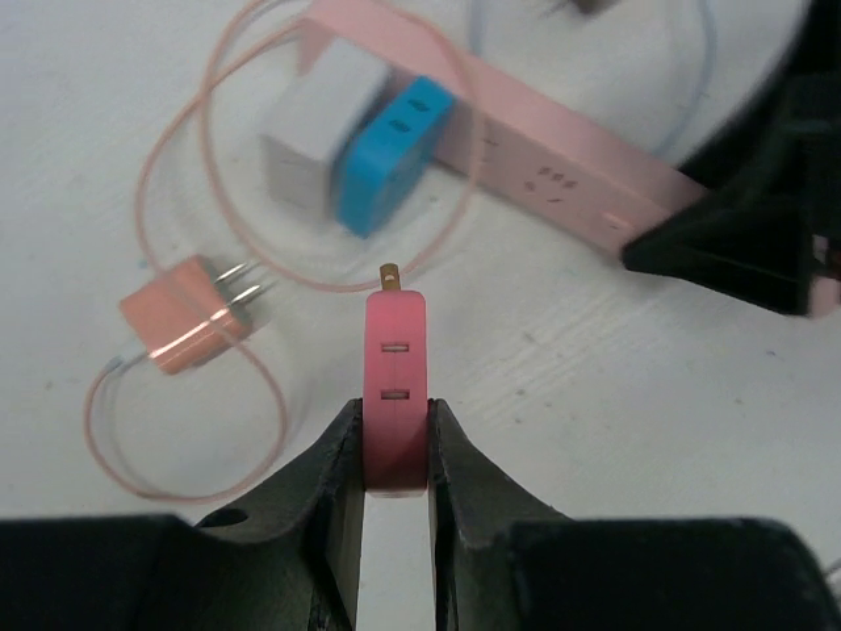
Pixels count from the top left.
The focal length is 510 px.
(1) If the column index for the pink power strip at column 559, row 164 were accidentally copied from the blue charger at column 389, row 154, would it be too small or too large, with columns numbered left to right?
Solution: Too small.
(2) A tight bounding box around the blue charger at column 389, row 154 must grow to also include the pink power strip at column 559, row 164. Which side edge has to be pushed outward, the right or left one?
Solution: Right.
